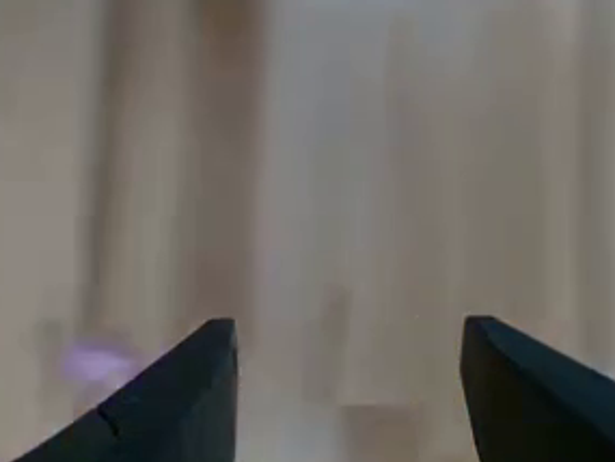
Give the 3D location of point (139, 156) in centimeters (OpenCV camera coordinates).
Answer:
(-8.4, -3.7, 34.5)

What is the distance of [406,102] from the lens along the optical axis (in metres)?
0.333

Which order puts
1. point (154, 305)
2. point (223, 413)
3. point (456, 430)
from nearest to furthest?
point (223, 413)
point (456, 430)
point (154, 305)

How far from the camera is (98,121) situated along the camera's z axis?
0.350 metres

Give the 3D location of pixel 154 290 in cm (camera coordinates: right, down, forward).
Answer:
(-7.4, 2.9, 33.8)

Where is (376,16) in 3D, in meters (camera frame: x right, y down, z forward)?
(0.033, -0.104, 0.338)

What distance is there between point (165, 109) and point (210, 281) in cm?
8.9

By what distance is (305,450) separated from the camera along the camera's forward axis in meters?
0.323

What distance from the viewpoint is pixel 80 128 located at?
350mm

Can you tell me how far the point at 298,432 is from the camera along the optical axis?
32.4cm

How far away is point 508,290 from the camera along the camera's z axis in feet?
1.047

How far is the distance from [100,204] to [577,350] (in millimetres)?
235

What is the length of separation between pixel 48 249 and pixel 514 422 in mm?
302

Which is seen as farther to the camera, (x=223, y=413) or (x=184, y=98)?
(x=184, y=98)

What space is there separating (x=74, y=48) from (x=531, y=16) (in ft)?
0.744

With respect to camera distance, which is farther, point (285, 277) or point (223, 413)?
point (285, 277)

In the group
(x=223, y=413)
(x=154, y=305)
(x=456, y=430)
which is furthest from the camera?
(x=154, y=305)

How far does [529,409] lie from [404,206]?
248 mm

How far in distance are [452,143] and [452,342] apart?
0.301ft

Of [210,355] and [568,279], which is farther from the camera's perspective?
[568,279]

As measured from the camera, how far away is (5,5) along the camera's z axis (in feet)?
1.187

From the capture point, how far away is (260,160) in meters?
0.338

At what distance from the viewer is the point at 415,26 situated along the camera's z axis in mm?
336
